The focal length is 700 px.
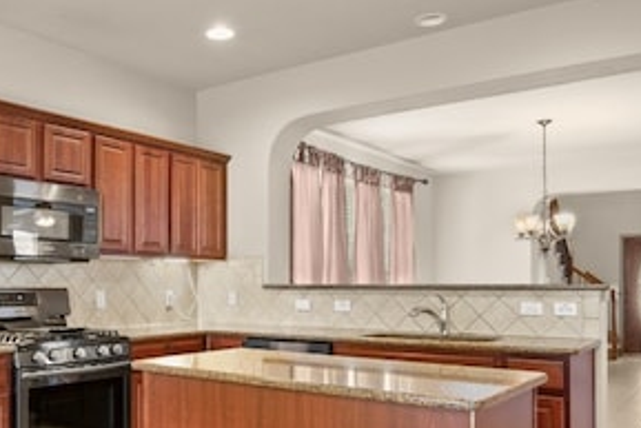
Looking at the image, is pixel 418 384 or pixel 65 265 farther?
pixel 65 265

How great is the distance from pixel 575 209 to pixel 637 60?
9.37m

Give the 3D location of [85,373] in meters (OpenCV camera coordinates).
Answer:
(-1.29, 0.88, 3.66)

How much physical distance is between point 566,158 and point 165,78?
5.94 metres

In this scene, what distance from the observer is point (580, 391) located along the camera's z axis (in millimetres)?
3848

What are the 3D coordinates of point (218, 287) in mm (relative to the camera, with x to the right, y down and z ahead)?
(-819, 581, 5493)

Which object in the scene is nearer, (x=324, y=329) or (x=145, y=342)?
(x=145, y=342)

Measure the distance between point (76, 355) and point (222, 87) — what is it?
2.78 m

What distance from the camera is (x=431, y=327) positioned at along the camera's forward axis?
4.72 m

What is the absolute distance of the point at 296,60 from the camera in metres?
5.17

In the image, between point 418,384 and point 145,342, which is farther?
point 145,342

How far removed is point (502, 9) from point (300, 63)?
1.44 meters

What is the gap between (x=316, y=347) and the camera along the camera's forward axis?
4.38m

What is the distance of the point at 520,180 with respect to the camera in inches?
402

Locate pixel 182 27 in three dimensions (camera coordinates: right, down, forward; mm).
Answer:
(-866, -1145, 4372)

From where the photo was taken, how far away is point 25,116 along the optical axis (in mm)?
3841

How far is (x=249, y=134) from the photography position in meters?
5.50

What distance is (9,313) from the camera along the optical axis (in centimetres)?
389

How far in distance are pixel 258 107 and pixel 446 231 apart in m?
5.70

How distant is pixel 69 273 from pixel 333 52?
7.67 feet

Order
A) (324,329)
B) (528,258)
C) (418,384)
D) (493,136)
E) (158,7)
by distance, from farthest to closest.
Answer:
1. (528,258)
2. (493,136)
3. (324,329)
4. (158,7)
5. (418,384)

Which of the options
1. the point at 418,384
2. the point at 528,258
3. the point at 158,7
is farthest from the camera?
the point at 528,258

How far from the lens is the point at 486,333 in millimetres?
4500
